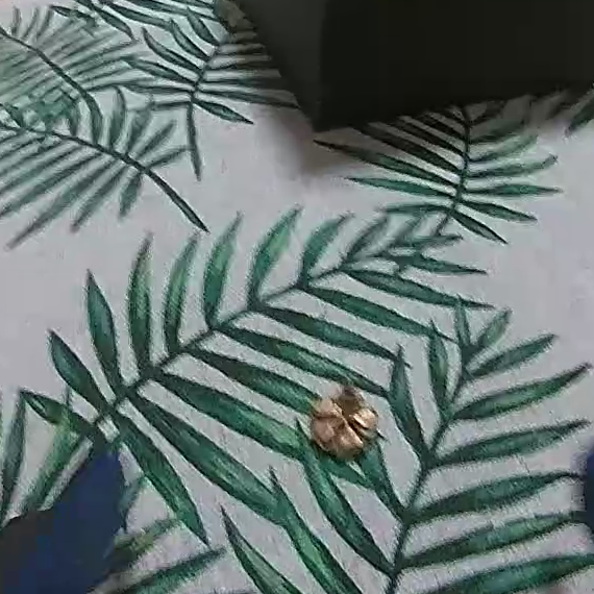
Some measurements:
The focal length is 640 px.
Find the true width of the small flower-shaped metal charm @ column 339, row 422. (in metres) 0.015
Give the 3D distance separating the black box @ column 362, row 50 and the small flower-shaped metal charm @ column 339, row 422. (in metres) 0.115
Order the small flower-shaped metal charm @ column 339, row 422 and the floral bedspread @ column 38, row 220 by distance to the camera: which is closest? small flower-shaped metal charm
